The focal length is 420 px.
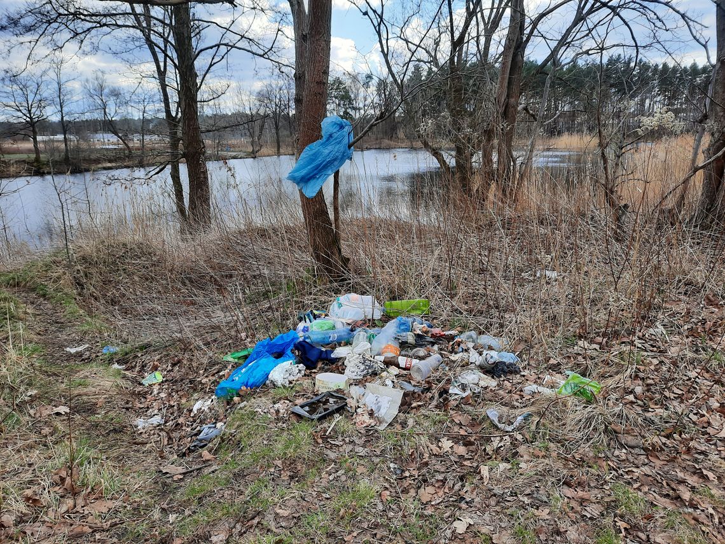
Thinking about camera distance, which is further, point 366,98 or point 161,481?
point 366,98

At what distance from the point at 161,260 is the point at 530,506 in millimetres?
5719

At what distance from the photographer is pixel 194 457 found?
8.45ft

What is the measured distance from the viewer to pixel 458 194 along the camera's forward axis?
561cm

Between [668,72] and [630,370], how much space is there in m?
5.57

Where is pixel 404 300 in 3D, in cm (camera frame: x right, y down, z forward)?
(40, 27, 403)

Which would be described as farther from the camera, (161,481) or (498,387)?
(498,387)

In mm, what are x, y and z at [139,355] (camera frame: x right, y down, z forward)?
(-2098, 790, 3957)

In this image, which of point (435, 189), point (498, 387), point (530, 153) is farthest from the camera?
point (530, 153)

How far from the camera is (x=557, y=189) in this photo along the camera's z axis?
5609 millimetres

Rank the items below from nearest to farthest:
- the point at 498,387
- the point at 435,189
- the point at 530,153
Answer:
the point at 498,387, the point at 435,189, the point at 530,153

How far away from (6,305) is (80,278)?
1.27m

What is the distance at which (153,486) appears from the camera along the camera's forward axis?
2.34 m

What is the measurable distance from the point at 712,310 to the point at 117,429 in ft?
15.2

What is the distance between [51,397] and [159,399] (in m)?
0.73

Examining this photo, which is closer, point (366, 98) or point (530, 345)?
point (530, 345)

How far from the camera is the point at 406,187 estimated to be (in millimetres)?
6738

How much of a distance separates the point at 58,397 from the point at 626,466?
3713 mm

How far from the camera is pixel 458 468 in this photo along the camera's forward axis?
2.24m

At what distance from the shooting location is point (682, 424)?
237 cm

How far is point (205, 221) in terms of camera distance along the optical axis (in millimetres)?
7672

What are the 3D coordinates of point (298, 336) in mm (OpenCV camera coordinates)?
(-537, 540, 3531)

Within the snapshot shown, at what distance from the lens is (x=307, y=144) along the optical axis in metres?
4.14
